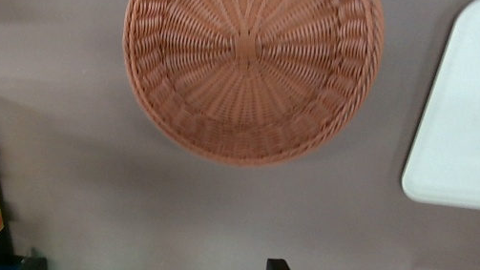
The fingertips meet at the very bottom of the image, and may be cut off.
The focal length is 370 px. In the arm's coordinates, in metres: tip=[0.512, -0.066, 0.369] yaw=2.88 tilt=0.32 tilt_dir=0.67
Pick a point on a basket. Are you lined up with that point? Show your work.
Basket: pixel (253, 36)
Spot straight below the gripper: (228, 75)
Error right in the picture ≈ 0.029 m
Error up in the picture ≈ 0.050 m
Picture right, in the arm's axes = (cos(yaw), sin(yaw)) = (cos(2.88), sin(2.88)) = (-0.966, 0.259)
Picture up, in the arm's axes = (-sin(yaw), cos(yaw)) = (-0.259, -0.966)
Move = error right × picture right + error up × picture up = 0.029 × (-0.966, 0.259) + 0.050 × (-0.259, -0.966) = (-0.041, -0.041) m
Target = tip + move = (0.512, -0.066) + (-0.041, -0.041) = (0.471, -0.107) m
Distance to move = √((-0.041)² + (-0.041)²) = 0.058 m
Lined up (within 0.02 m)? 0.058 ≥ 0.02, so no
